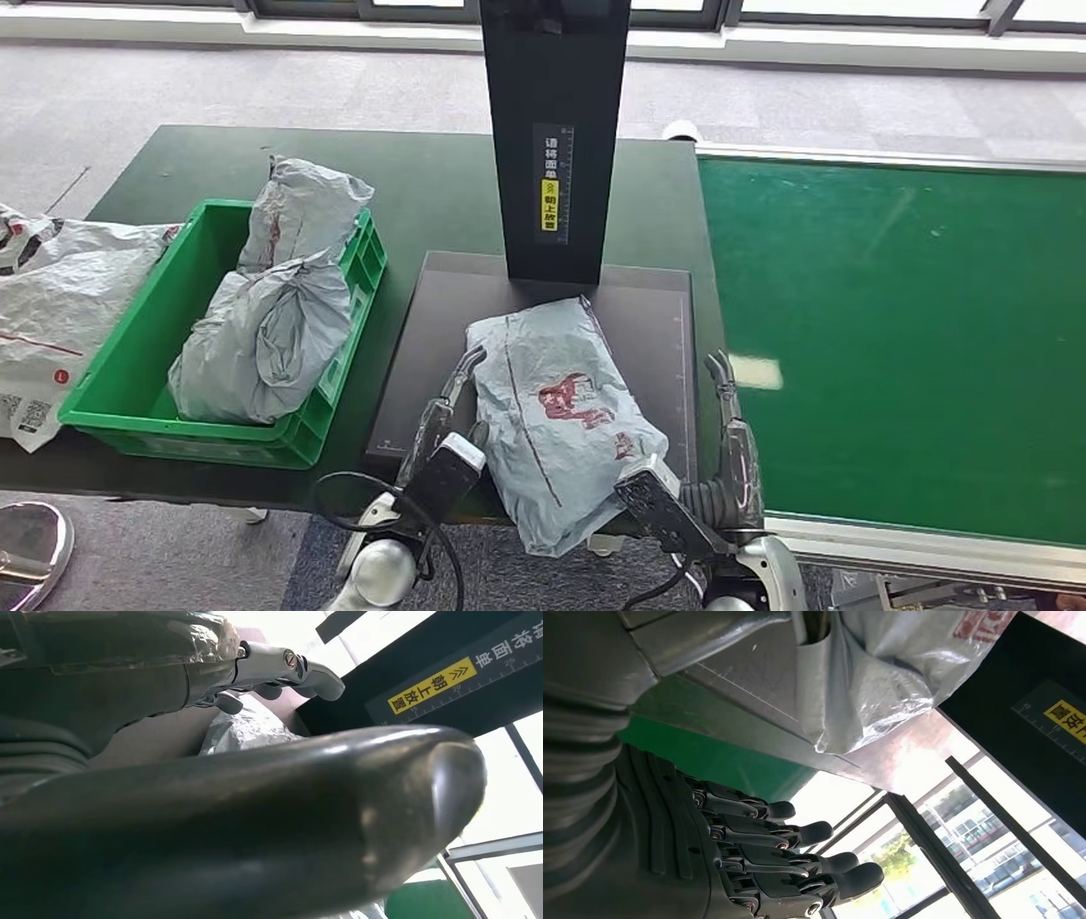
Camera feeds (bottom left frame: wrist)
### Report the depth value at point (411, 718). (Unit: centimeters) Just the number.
35.2

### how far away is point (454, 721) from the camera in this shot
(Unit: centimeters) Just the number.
33.3

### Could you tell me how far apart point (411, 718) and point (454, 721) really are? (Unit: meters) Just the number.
0.048

